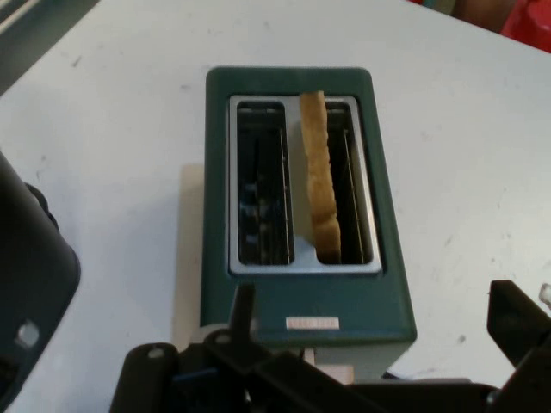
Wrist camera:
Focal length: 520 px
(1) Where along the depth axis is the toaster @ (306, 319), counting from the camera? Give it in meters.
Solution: 0.298 meters.
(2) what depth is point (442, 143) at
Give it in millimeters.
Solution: 574 millimeters.
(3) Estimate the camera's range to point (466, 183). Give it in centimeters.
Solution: 54.9 centimeters.
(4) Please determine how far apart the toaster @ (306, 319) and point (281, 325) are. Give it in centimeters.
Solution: 1.5 centimeters.
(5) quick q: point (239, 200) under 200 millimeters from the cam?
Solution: Nope.
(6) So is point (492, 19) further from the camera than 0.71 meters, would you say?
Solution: Yep.
